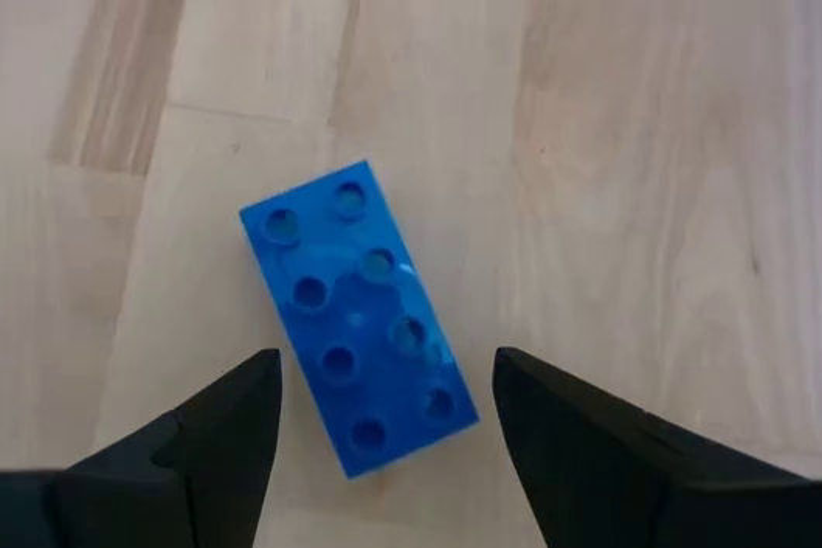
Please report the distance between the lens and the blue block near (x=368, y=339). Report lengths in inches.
4.3
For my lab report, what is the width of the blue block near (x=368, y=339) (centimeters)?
3.1
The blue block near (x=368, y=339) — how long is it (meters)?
0.062
